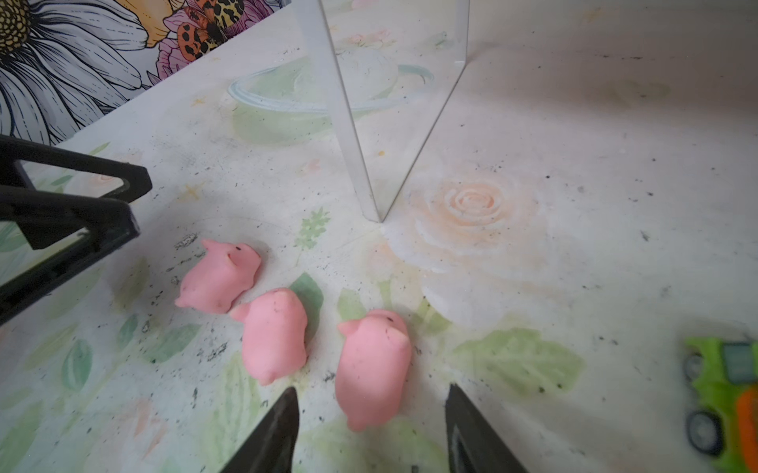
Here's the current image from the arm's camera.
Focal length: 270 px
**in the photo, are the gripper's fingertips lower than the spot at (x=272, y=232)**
Yes.

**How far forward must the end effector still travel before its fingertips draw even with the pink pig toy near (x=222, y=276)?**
0.070 meters or so.

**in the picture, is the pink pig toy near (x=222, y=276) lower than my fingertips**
No.

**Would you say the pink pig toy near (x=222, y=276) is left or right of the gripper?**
Left.

